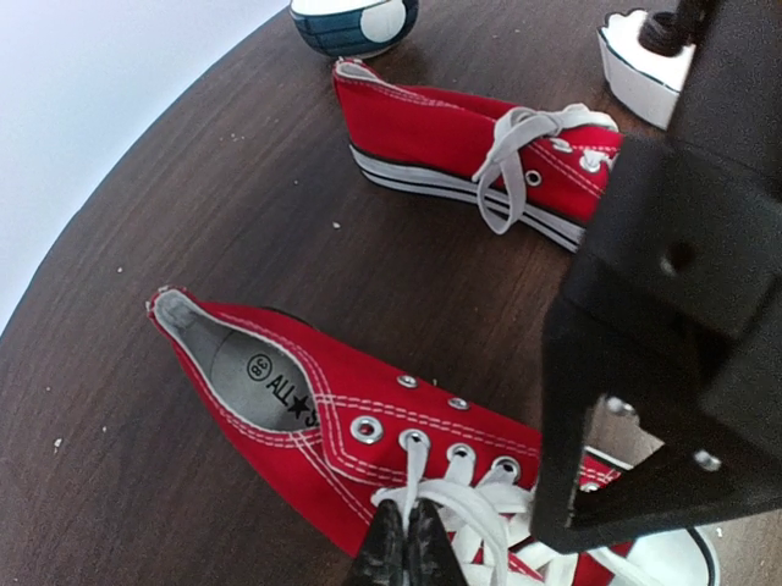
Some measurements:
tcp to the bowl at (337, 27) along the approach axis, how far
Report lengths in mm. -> That'd be 274 mm.
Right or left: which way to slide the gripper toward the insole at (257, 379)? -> Should be left.
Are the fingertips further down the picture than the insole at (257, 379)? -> Yes.
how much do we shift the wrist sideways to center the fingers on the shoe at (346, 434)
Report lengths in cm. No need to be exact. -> Best guess: 2 cm left.
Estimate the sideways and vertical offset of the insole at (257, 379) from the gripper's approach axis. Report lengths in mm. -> Move the gripper 70 mm left and 21 mm down.
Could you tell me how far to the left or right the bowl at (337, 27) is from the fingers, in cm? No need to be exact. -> Roughly 5 cm left.
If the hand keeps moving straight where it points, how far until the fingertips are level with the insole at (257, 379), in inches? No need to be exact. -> 4 in more.
